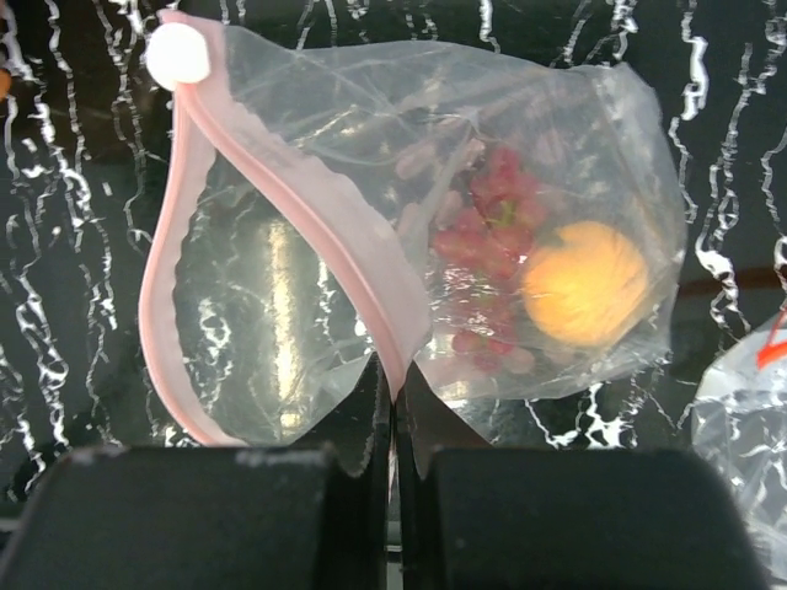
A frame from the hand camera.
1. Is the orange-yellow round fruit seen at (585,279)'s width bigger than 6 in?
No
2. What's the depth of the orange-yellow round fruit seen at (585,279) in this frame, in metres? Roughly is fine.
Roughly 0.35 m.
